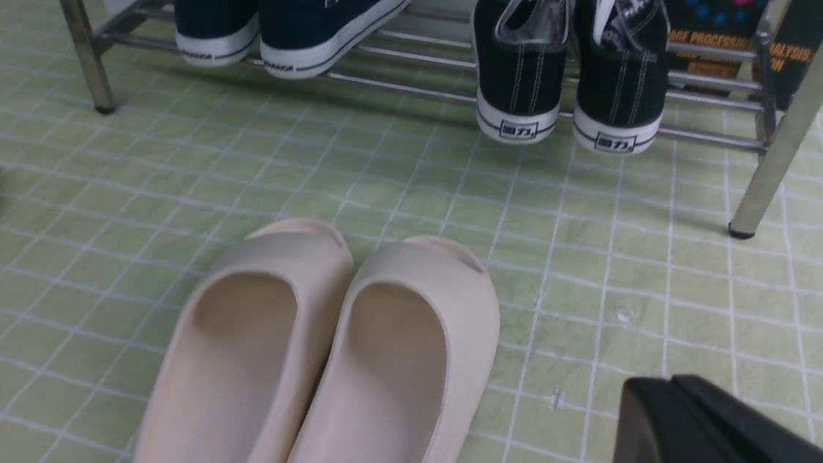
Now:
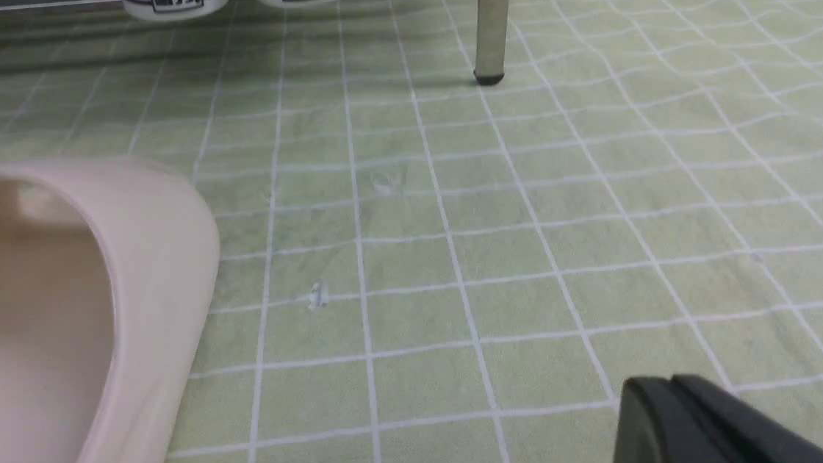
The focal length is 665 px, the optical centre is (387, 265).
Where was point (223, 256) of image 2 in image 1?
[499, 341]
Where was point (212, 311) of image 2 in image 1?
[485, 385]
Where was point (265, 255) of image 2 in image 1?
[526, 350]
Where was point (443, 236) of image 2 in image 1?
hidden
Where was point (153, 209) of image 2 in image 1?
[473, 318]
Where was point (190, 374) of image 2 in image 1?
[467, 432]
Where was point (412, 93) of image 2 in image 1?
[670, 226]
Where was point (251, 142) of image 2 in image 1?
[533, 240]
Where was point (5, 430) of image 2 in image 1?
[363, 433]
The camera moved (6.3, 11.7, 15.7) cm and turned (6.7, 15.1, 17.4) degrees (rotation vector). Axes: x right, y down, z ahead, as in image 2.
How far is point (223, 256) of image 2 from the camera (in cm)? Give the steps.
Same point in image 1: (499, 341)
Lens distortion: small
With the camera's turn undone = (499, 341) rotated by (-6.7, -15.1, -17.4) degrees = (355, 408)
Shift in y = 408 - 256 = 152 px
Pixels from centre = 408 - 265 = 143 px
Depth = (focal length · move down - pixels from centre · move ahead) / shift = (665 · 11.7 - 143 · 15.7) / 152 = (7780.5 - 2245.1) / 152 = 5535.4 / 152 = 36.4 cm
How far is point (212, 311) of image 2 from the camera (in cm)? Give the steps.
Same point in image 1: (485, 385)
Lens distortion: small
With the camera's turn undone = (485, 385) rotated by (-6.7, -15.1, -17.4) degrees = (355, 456)
Shift in y = 456 - 311 = 145 px
Pixels from centre = 456 - 265 = 191 px
Depth = (focal length · move down - pixels from centre · move ahead) / shift = (665 · 11.7 - 191 · 15.7) / 145 = (7780.5 - 2998.7) / 145 = 4781.8 / 145 = 33.0 cm
